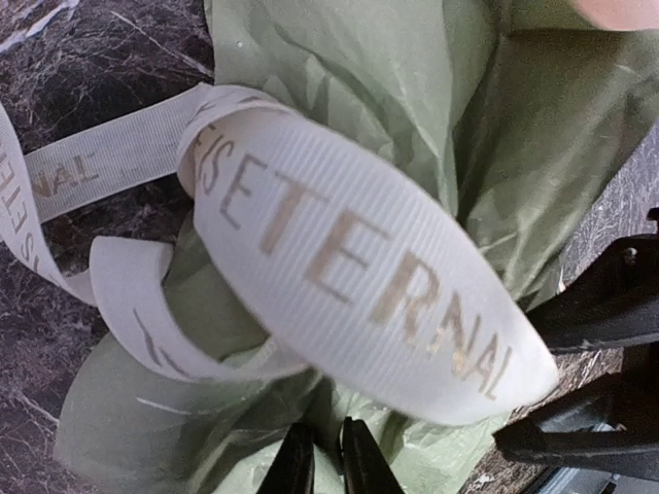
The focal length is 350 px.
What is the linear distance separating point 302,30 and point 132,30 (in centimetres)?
6.0

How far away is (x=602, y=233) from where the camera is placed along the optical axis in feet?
0.808

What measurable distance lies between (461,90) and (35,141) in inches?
6.85

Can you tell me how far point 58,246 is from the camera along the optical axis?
0.092m

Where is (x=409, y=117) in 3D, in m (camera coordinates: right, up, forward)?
(0.036, 0.053, 0.135)

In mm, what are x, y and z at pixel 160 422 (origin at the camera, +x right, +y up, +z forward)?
(-57, -62, 106)

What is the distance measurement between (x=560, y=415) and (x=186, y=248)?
0.477 feet

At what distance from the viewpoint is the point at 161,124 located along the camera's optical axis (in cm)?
9.8

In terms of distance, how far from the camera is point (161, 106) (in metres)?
0.098

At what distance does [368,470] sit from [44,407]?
4.53 inches

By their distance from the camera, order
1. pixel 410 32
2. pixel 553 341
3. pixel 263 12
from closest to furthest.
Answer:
pixel 553 341 → pixel 263 12 → pixel 410 32

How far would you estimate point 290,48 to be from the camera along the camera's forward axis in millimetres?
113

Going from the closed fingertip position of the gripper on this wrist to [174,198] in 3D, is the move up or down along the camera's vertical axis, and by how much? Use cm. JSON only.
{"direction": "up", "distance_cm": 7.0}

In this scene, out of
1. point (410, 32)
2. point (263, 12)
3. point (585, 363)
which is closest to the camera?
point (263, 12)

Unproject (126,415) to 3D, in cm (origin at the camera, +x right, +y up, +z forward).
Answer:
(-6.8, -5.8, 10.1)

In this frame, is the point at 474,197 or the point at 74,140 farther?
the point at 474,197

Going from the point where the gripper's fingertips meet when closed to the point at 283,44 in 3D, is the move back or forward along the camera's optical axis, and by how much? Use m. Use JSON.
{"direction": "forward", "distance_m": 0.019}

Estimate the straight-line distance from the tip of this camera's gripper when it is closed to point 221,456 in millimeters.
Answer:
50

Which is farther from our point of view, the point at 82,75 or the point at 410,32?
the point at 410,32

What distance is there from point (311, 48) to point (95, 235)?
0.324ft

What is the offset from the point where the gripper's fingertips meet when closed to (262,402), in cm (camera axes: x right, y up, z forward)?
(-2.2, 0.3, 1.6)

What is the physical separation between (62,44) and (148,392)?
0.121m

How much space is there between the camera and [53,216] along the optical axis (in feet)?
0.293

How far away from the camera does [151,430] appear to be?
4.16 inches

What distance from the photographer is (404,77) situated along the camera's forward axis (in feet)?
0.432

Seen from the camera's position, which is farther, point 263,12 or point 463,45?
point 463,45

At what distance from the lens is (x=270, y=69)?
112 millimetres
